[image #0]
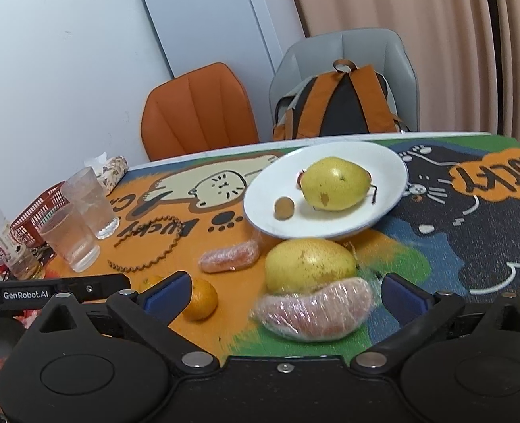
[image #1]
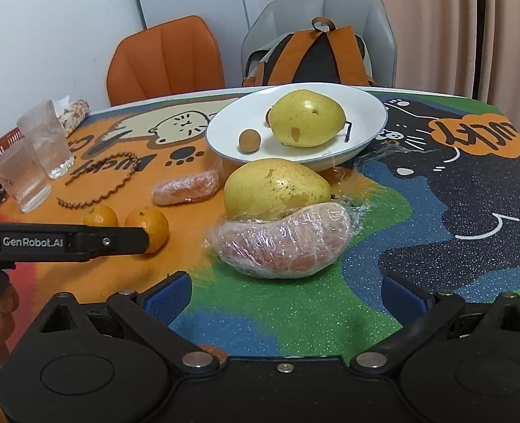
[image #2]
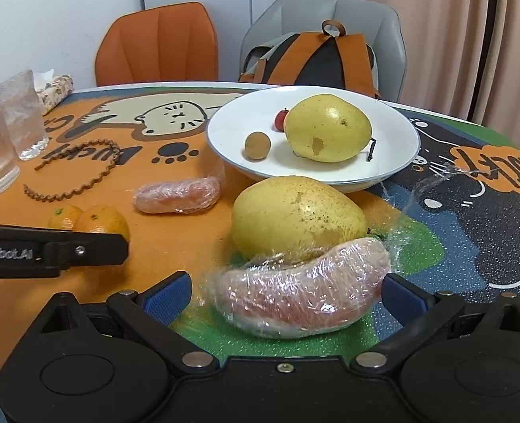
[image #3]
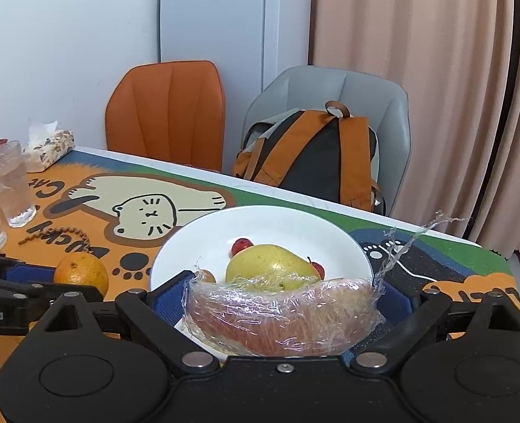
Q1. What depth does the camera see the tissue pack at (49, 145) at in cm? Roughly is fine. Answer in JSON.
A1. {"value_cm": 55}

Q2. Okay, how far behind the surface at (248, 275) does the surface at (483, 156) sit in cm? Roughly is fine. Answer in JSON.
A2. {"value_cm": 86}

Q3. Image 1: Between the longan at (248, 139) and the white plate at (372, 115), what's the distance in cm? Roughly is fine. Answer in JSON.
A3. {"value_cm": 14}

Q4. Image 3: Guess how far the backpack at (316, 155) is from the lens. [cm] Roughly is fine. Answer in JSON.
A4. {"value_cm": 66}

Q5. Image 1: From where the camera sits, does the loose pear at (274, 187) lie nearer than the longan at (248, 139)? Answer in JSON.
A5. {"value": true}

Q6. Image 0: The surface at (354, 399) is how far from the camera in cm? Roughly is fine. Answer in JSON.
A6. {"value_cm": 5}

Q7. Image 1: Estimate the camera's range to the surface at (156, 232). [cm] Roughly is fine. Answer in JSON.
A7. {"value_cm": 24}

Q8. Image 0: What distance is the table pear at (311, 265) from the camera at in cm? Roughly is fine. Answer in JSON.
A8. {"value_cm": 24}

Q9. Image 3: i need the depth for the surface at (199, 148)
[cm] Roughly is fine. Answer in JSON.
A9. {"value_cm": 106}

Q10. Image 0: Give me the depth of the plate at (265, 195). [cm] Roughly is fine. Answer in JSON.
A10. {"value_cm": 40}

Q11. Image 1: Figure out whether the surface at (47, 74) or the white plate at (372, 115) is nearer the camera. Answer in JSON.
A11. {"value": "white plate at (372, 115)"}

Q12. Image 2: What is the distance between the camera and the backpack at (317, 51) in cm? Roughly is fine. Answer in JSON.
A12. {"value_cm": 65}

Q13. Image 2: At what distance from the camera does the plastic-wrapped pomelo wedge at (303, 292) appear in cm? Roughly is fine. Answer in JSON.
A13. {"value_cm": 14}

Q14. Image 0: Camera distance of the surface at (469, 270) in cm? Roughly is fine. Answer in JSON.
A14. {"value_cm": 22}

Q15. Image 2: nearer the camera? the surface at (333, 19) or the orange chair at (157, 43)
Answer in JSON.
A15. {"value": "surface at (333, 19)"}

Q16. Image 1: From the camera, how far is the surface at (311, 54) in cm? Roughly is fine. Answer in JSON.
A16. {"value_cm": 68}

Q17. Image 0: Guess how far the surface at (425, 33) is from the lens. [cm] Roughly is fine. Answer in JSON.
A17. {"value_cm": 106}

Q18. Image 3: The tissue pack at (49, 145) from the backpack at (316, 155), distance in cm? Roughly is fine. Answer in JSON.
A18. {"value_cm": 63}

